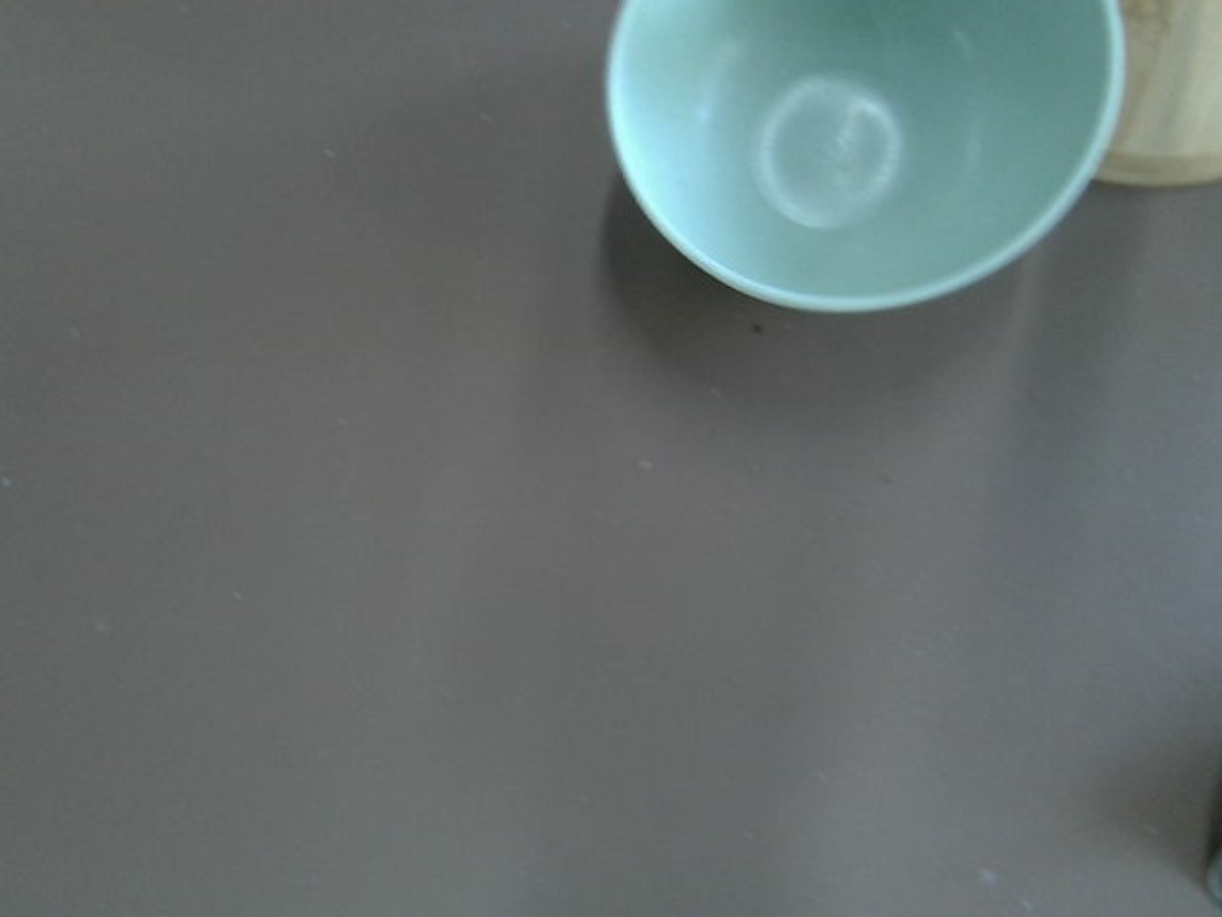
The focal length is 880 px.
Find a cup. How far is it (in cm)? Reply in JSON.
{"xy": [842, 153], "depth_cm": 28.7}
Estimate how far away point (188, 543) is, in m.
0.320
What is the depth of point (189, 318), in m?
0.325
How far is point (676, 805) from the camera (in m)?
0.288
